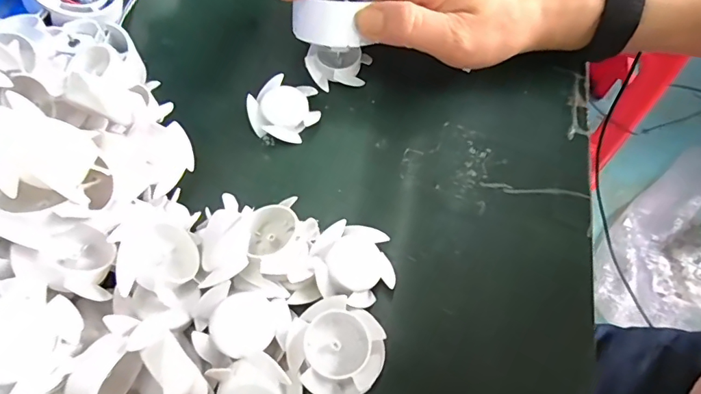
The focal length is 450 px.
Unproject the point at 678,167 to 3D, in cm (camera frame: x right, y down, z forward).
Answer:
(81.1, -7.2, 111.0)

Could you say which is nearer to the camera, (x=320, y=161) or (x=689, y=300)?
(x=320, y=161)

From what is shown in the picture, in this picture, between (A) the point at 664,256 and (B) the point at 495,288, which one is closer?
(B) the point at 495,288

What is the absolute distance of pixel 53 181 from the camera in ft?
0.550

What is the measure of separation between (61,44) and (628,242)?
110.9 centimetres

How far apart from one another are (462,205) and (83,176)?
0.597 feet

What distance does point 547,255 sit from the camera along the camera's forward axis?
9.27 inches

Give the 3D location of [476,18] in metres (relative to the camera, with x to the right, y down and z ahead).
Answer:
(0.066, -0.094, 0.236)

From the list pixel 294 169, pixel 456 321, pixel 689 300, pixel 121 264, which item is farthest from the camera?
pixel 689 300

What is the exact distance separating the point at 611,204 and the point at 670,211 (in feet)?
0.460

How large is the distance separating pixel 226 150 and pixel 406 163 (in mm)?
104

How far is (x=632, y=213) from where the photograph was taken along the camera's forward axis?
104.7cm

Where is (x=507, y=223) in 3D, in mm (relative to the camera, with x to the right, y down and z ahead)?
(86, 14, 245)

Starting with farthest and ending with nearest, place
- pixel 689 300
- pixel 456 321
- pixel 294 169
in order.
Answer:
pixel 689 300 > pixel 294 169 > pixel 456 321

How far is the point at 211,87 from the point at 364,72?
0.315 feet

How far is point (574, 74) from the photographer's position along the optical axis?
11.46 inches

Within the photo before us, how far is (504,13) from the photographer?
0.242m

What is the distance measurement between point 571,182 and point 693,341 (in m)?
0.241

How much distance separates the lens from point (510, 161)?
0.263 m

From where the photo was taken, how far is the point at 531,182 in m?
0.257

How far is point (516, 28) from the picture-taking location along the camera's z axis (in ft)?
0.811

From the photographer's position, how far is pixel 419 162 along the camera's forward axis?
0.256m
